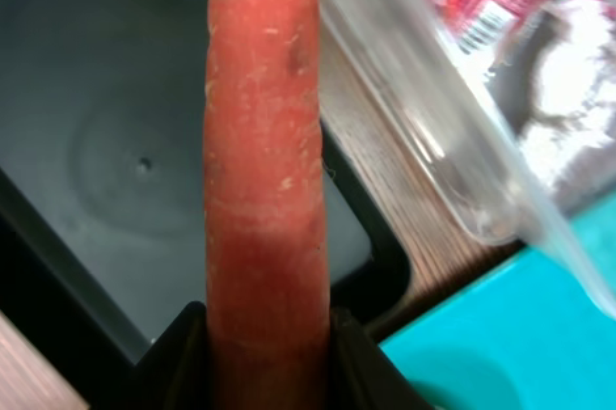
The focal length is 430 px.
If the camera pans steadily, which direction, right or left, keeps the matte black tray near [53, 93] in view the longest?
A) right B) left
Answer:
B
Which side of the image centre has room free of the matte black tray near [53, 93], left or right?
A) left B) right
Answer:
B
